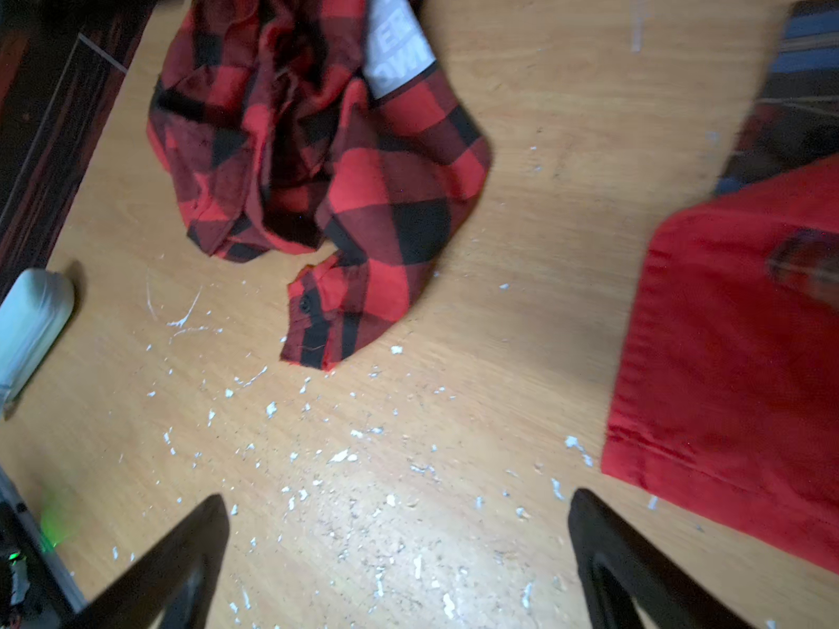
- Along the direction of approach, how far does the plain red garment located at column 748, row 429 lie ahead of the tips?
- 2.2 in
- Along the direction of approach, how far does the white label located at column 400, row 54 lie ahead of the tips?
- 10.2 in
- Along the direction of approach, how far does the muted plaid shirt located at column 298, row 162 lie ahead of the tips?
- 8.8 in
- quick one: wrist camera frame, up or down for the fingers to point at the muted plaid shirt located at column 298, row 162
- up
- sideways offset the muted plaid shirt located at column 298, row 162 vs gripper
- left 2.7 in
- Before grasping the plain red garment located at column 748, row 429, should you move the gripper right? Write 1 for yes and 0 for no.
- 1
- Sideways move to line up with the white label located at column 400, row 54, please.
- right 0.4 in
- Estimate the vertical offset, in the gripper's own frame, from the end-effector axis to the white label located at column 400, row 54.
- up 5.0 in
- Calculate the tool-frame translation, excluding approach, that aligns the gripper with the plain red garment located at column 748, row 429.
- right 6.5 in, down 1.3 in
